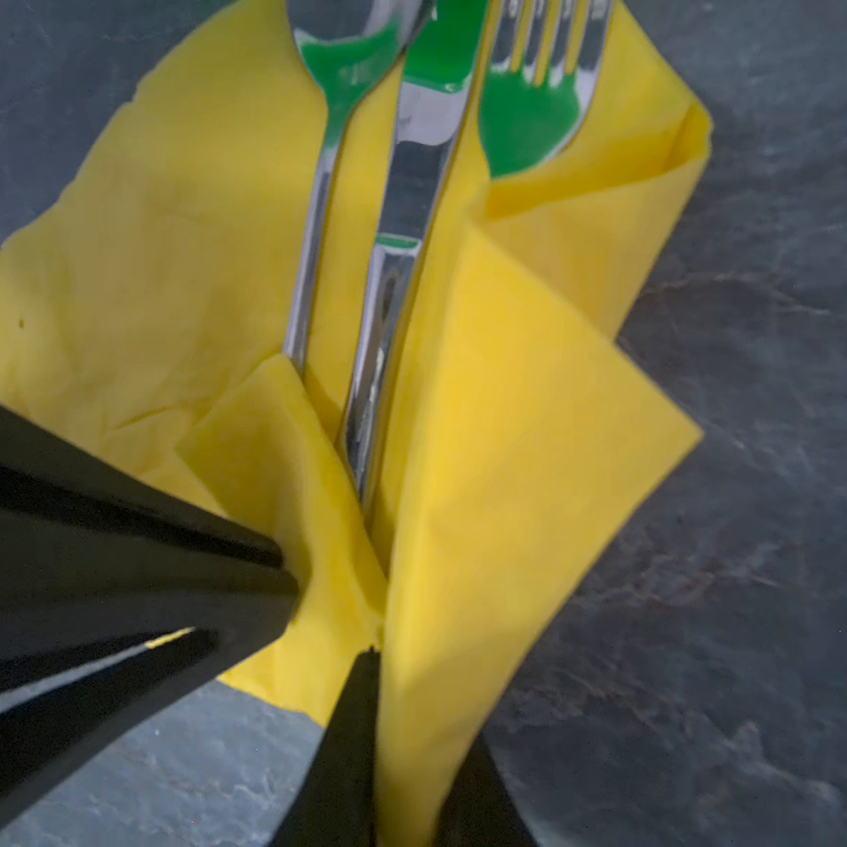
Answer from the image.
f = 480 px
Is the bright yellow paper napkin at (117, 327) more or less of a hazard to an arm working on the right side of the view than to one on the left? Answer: Less.
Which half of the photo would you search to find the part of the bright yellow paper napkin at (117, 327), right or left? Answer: Left.
